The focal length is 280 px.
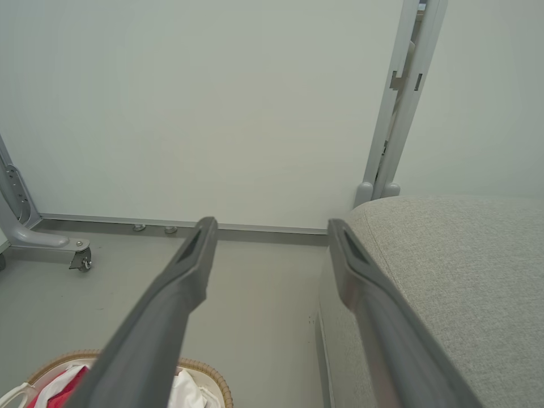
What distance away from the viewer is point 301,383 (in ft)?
1.631

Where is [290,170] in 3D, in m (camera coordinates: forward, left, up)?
(0.688, -0.045, 0.083)

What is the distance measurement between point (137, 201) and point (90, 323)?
313mm

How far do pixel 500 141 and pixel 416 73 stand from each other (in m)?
0.259

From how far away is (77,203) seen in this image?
749 millimetres

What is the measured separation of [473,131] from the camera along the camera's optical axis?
623 mm

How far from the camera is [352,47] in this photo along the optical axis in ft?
1.804

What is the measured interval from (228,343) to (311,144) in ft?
1.534

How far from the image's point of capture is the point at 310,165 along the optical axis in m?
0.680

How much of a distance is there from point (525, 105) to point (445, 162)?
0.617 feet

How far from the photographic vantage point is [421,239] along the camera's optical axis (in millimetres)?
339

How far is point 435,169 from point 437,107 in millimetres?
148

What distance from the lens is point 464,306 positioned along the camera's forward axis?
256 millimetres

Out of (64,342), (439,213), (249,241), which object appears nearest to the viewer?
(439,213)

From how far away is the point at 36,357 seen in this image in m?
0.504

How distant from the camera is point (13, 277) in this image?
2.178 feet

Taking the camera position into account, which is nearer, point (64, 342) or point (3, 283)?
point (64, 342)

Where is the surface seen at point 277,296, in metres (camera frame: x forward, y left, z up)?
(0.662, -0.013, -0.219)

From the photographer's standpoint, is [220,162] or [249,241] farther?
[249,241]

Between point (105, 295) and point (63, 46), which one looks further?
point (105, 295)

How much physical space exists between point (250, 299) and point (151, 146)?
43.8 centimetres

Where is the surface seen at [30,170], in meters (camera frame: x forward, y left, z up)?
(0.696, 0.640, 0.089)

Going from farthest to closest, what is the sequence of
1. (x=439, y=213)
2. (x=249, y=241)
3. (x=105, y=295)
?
(x=249, y=241)
(x=105, y=295)
(x=439, y=213)
